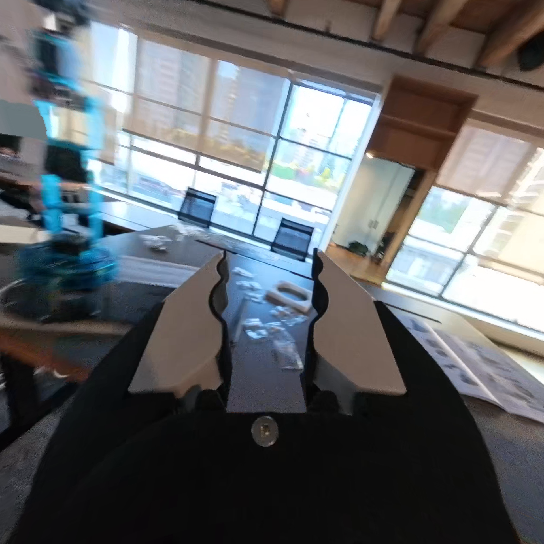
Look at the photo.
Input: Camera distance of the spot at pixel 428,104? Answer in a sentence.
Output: In this image, the depth of the spot at pixel 428,104 is roughly 9 ft.
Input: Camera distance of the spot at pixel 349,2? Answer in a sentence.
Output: In this image, the depth of the spot at pixel 349,2 is roughly 9 ft.
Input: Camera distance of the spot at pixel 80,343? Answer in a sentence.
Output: In this image, the depth of the spot at pixel 80,343 is roughly 1 ft.
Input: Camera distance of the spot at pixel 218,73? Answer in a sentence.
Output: In this image, the depth of the spot at pixel 218,73 is roughly 11 ft.
